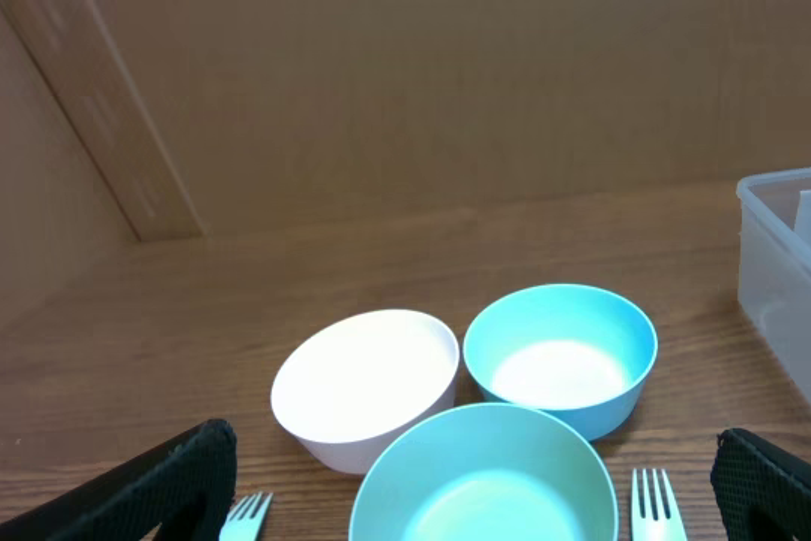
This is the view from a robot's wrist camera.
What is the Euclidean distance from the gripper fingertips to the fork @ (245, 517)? approx. 241 mm
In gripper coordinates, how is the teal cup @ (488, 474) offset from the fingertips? right by 6 mm / down by 150 mm / forward by 125 mm
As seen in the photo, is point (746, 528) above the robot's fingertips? no
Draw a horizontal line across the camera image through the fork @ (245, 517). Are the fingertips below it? no
